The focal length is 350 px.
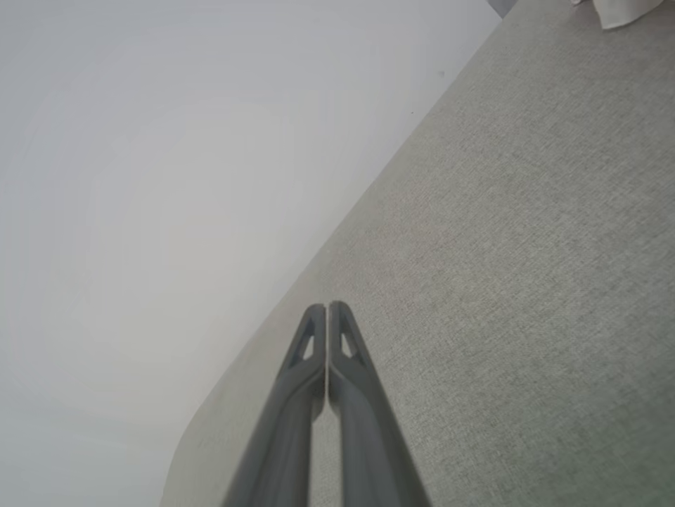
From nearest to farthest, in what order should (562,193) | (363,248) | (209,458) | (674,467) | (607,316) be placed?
(674,467) < (607,316) < (562,193) < (363,248) < (209,458)

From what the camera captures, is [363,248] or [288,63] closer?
[363,248]

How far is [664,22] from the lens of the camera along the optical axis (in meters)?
0.181

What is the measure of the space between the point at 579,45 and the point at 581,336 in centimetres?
19.9

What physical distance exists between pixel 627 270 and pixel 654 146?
2.40 inches

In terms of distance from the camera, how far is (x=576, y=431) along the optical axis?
13.6 centimetres

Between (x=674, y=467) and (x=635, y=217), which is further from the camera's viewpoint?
(x=635, y=217)

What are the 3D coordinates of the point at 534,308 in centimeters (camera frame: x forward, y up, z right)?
(16.8, -2.6, 9.4)

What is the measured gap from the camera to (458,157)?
0.279 metres

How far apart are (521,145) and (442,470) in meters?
0.197

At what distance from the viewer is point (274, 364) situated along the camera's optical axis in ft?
1.252

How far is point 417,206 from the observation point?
292mm

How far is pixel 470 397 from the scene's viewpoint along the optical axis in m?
0.175

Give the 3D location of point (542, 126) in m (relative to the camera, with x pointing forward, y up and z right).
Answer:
(0.218, 0.079, 0.128)

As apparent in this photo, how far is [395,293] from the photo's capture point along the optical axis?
0.259 m

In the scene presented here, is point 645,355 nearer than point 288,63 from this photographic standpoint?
Yes

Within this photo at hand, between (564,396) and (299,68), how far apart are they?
504 millimetres

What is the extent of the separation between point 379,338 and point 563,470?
0.432 feet

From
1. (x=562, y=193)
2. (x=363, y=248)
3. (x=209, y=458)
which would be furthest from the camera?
(x=209, y=458)

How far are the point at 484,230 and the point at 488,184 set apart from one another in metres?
0.037

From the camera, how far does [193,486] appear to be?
0.439 m

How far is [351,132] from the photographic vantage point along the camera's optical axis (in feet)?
1.850

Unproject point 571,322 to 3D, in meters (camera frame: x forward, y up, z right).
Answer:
(0.153, -0.030, 0.101)
